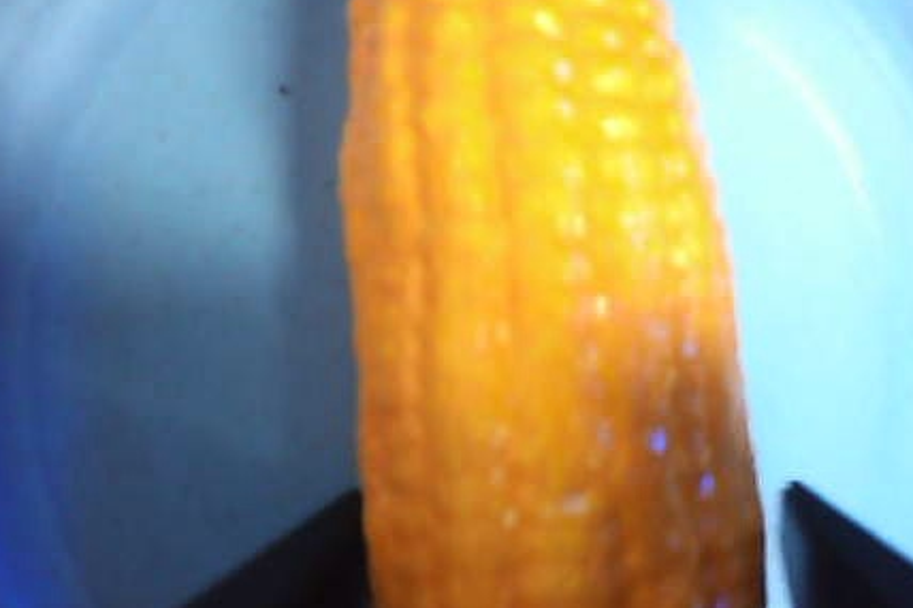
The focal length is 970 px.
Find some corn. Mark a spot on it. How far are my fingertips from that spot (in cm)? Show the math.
Where the fingertips would meet: pixel (587, 513), depth: about 12.3 cm
Corn: pixel (566, 519), depth: about 10.3 cm
Ahead = object depth - fingertip depth = 10.3 - 12.3 = -2.0 cm
Right of the fingertips: about -0.2 cm
Down from the fingertips: about -0.4 cm
Straight-line distance = sqrt(ahead^2 + right^2 + down^2) = sqrt((-2.0)^2 + (-0.2)^2 + (-0.4)^2) = 2.0 cm
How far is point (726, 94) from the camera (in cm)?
17.3
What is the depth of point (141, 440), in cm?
13.5
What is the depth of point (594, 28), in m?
0.12
